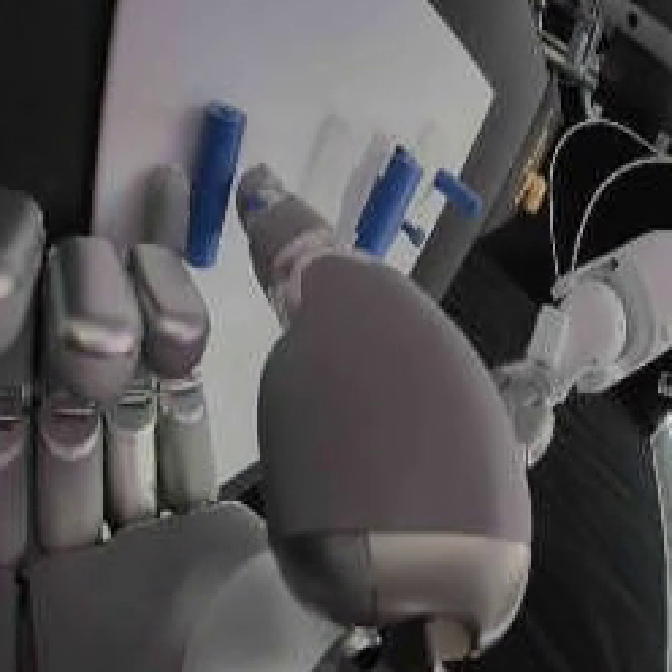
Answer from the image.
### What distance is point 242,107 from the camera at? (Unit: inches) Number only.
4.9

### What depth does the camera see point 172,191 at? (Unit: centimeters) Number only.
11.6

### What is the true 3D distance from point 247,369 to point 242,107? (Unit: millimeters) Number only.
155

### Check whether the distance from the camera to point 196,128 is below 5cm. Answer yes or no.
no

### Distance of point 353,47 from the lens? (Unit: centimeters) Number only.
15.3

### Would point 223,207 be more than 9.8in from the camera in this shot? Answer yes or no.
no

